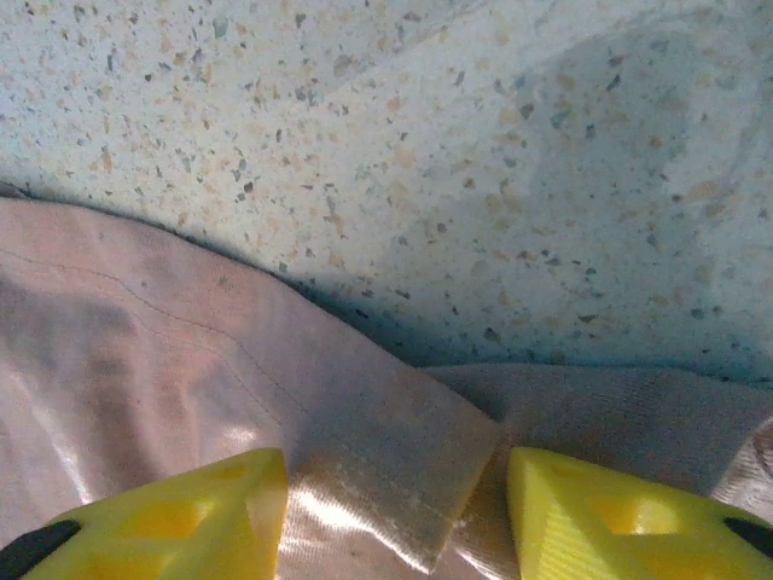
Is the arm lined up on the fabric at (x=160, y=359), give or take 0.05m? No.
